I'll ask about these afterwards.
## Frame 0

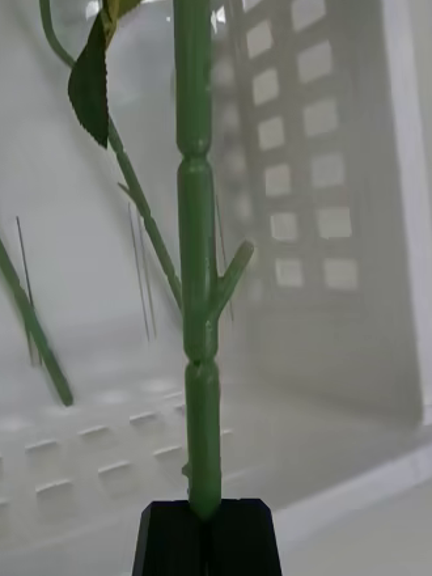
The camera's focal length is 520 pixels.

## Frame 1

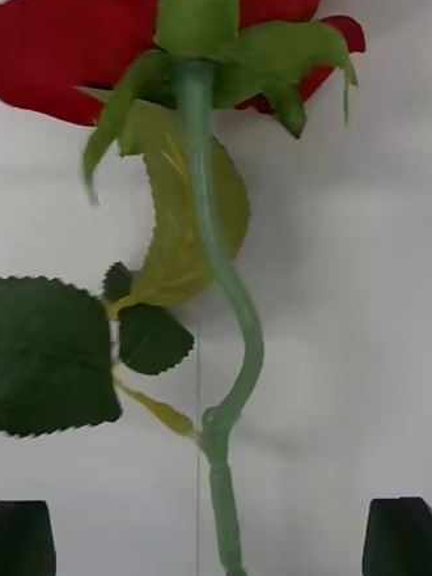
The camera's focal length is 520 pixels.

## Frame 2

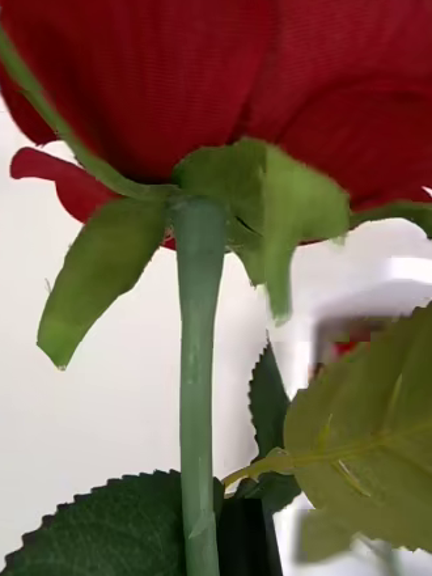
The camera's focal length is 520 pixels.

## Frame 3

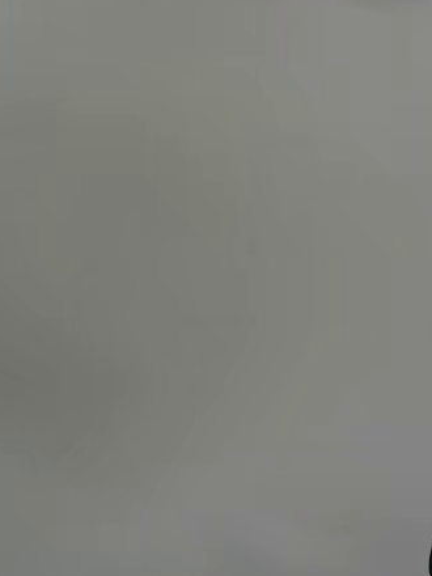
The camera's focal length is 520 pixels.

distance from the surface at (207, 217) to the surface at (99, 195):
60 mm.
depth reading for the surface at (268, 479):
283 mm.
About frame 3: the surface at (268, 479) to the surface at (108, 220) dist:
164 mm.
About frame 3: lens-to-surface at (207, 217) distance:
265 mm.
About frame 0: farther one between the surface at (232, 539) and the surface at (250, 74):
The surface at (250, 74).
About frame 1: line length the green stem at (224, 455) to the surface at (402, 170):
97 mm.
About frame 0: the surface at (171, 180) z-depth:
270 mm.
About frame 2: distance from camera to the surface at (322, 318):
363 mm.
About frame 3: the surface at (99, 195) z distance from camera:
272 mm.
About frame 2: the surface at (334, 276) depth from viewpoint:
421 mm.
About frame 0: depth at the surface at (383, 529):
364 mm.
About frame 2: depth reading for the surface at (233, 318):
398 mm.
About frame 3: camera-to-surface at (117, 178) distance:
269 mm.
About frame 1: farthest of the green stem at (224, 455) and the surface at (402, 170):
The green stem at (224, 455).
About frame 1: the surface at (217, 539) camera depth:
167 mm.
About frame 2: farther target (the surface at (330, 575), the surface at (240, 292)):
The surface at (240, 292).
